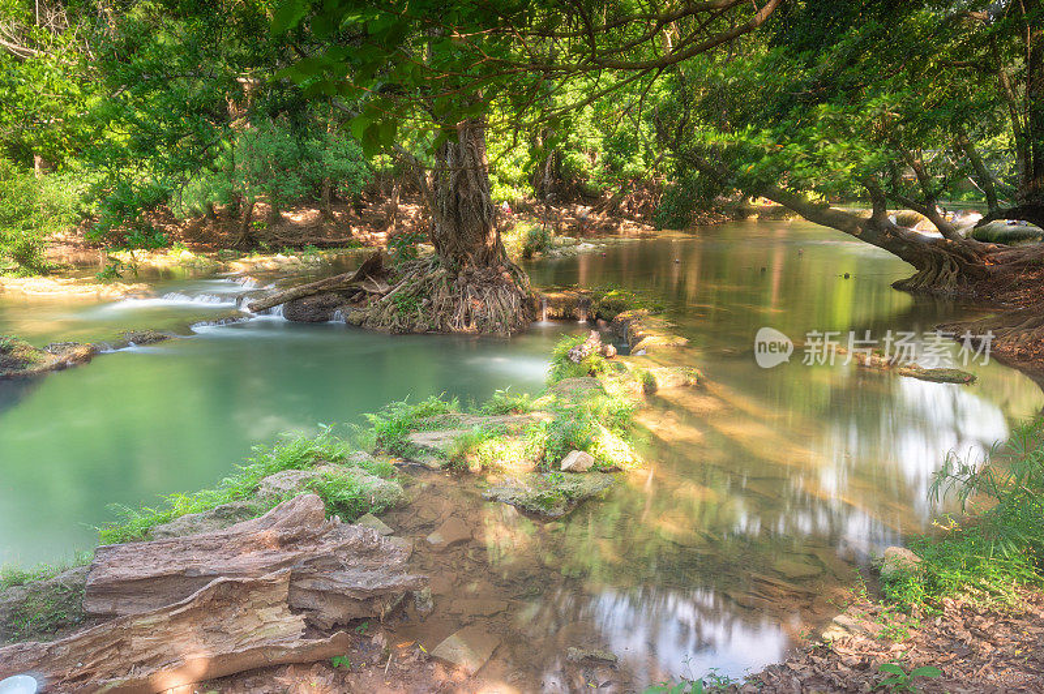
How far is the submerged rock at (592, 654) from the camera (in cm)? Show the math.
Edges: (566, 654), (618, 658)
Real size ≈ 28.8 cm
Size in the image = √((618 − 566)² + (658 − 654)²) = 52 px
Focal length ≈ 630 px
Distance from the camera = focal length × real size / size in the image = 630 × 28.8 / 52 = 348.9 cm
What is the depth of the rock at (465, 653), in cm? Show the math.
Edges: (481, 625), (452, 667)
Real size ≈ 27.8 cm
Size in the image = √((481 − 452)² + (667 − 625)²) = 51 px
Distance from the camera = focal length × real size / size in the image = 630 × 27.8 / 51 = 343.4 cm
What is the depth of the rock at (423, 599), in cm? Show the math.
Edges: (425, 586), (425, 616)
Real size ≈ 18.3 cm
Size in the image = 616 − 586 = 30 px
Distance from the camera = focal length × real size / size in the image = 630 × 18.3 / 30 = 384.3 cm
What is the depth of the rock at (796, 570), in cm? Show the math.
Edges: (775, 568), (822, 568)
Real size ≈ 32.4 cm
Size in the image = 822 − 775 = 47 px
Distance from the camera = focal length × real size / size in the image = 630 × 32.4 / 47 = 434.3 cm
